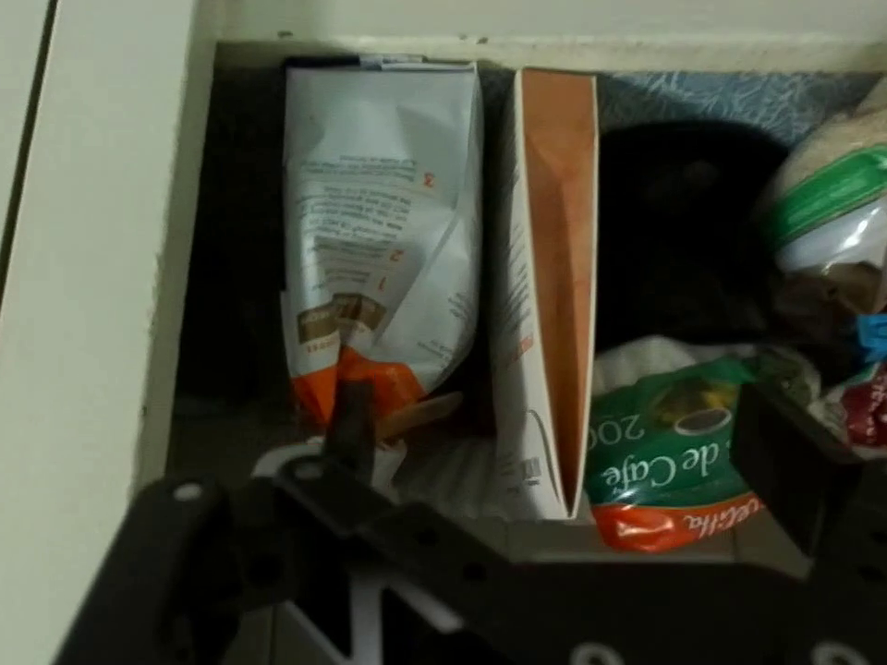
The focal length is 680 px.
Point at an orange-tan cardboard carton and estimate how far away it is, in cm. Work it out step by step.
Position in the image: (560, 232)
Endpoints: (535, 517), (545, 69)
Size in pixels = √((545 − 535)² + (517 − 69)²) = 448 px
True size ≈ 16.1 cm
Depth = focal length × true size / size in pixels = 680 × 16.1 / 448 = 24.4 cm
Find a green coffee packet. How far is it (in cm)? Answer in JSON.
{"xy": [663, 438], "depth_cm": 24.4}
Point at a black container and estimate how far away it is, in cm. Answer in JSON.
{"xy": [673, 222], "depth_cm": 30.3}
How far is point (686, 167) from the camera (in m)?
0.299
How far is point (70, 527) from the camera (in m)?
0.176
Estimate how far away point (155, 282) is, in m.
0.192
